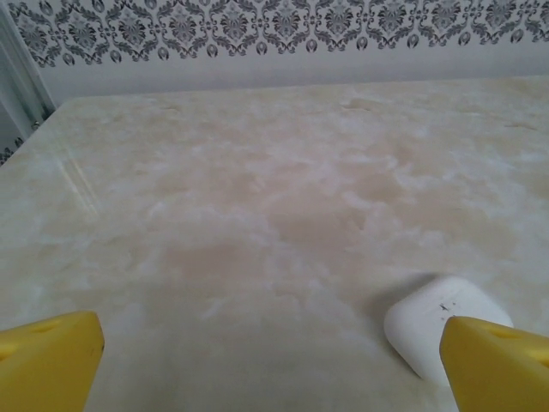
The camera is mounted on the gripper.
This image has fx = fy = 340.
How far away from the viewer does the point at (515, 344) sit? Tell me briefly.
Depth: 74mm.
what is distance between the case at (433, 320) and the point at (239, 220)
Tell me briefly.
roughly 144mm
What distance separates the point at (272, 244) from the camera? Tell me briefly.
Maybe 236mm.
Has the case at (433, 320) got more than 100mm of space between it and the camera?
Yep.
